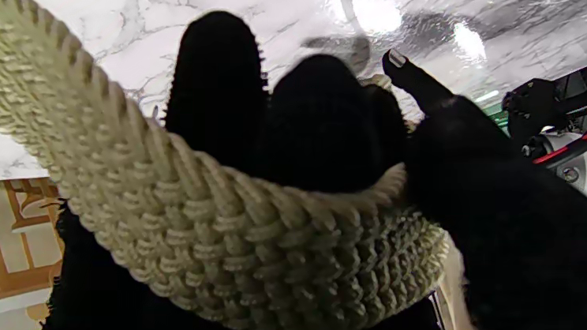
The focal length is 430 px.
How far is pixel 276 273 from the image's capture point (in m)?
0.071

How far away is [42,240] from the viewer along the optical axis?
62.6 cm

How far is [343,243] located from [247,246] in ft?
0.052

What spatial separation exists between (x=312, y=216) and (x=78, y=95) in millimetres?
49

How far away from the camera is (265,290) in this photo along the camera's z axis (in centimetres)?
7.2

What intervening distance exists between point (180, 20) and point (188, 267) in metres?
0.235

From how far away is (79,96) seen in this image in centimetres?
7.9

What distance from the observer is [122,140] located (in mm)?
76

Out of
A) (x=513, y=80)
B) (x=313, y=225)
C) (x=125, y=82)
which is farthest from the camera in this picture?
(x=513, y=80)

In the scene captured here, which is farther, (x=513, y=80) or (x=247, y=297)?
(x=513, y=80)

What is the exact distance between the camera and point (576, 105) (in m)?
0.896

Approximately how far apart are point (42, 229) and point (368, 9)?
568mm

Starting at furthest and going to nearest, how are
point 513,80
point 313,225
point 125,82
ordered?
point 513,80 → point 125,82 → point 313,225

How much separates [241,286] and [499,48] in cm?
53.9

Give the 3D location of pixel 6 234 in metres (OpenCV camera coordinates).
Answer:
(-0.398, 0.097, 0.588)

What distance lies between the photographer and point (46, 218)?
0.644 meters

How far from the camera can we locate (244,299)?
0.072 m

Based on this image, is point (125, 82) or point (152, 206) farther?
point (125, 82)

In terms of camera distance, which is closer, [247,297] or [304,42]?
[247,297]

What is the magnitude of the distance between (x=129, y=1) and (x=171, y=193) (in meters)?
0.206

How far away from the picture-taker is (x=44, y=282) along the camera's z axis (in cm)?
60.3

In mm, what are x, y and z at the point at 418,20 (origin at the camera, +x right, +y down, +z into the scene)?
(109, -126, 376)

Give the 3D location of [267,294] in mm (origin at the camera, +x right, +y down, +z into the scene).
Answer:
(-4, 21, 72)
